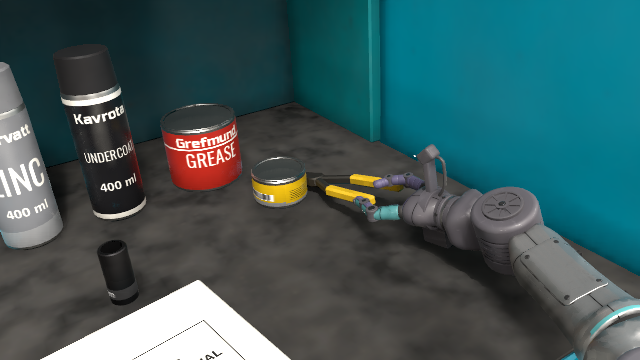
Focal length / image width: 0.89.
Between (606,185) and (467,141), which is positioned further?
(467,141)

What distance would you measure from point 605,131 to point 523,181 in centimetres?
12.7

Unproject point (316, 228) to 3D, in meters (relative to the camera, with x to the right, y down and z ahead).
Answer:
(-0.004, 0.058, 0.676)

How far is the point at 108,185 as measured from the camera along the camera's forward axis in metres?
0.690

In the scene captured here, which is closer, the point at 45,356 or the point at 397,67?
the point at 45,356

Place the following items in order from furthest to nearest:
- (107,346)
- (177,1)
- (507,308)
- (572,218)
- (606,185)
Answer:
(177,1)
(572,218)
(606,185)
(507,308)
(107,346)

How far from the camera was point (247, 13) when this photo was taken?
3.106 ft

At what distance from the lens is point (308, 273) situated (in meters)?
0.600

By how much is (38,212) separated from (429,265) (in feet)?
1.467

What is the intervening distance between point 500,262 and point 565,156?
16.9 centimetres

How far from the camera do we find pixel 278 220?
2.286 ft

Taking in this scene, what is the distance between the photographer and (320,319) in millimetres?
536

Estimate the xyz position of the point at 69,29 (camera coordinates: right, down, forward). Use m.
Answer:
(-0.357, -0.214, 0.811)

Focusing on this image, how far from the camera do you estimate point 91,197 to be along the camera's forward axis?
2.318 feet

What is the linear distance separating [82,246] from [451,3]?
525 millimetres

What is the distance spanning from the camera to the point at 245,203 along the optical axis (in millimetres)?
738

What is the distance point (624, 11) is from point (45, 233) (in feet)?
2.142

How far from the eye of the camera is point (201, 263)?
0.627 metres

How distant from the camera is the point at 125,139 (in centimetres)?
68.5

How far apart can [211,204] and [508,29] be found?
0.416 m

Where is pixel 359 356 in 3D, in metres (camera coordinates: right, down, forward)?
(0.034, 0.153, 0.492)

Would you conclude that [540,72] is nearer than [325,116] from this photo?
Yes

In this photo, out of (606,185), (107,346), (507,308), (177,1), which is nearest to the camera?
(107,346)
